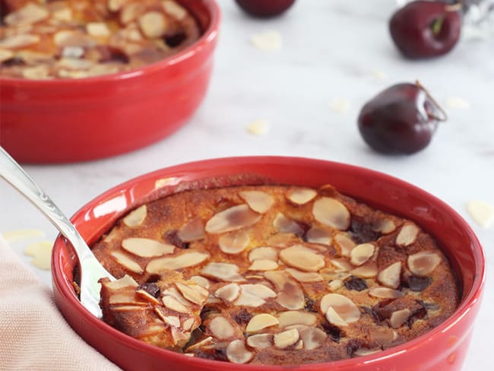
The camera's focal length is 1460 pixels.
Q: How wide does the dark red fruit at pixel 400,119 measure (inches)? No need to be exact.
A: 1 in
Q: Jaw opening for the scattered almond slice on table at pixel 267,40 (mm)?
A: 9 mm
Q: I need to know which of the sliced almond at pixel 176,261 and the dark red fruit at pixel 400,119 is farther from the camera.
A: The dark red fruit
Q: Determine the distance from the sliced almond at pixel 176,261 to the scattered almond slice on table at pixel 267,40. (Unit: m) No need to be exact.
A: 0.21 m
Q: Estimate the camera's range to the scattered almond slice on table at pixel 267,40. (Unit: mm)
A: 621 mm
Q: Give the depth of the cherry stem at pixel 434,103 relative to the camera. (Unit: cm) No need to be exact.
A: 53 cm
